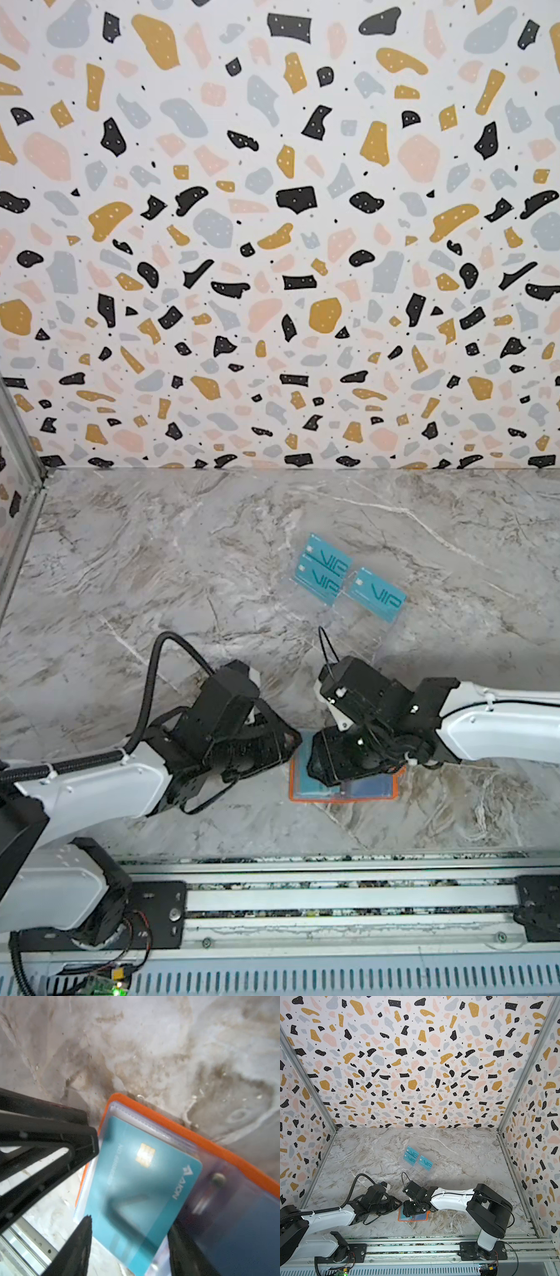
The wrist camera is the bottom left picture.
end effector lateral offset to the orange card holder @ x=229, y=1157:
0.049 metres to the right
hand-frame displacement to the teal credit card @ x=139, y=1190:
0.006 metres to the right; 0.022 metres up; 0.004 metres forward
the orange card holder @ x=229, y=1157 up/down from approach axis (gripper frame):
0.044 metres up
